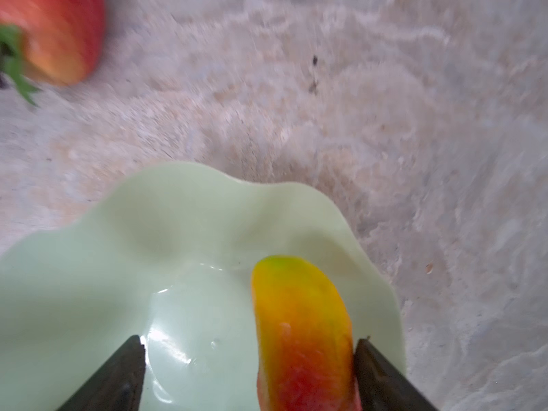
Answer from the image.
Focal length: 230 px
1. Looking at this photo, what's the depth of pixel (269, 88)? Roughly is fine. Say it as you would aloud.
seventeen centimetres
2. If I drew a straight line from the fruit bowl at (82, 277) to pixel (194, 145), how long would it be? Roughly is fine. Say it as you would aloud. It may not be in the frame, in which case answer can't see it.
ten centimetres
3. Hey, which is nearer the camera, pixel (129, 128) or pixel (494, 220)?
pixel (129, 128)
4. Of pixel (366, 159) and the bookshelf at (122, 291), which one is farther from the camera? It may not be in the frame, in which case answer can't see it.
can't see it
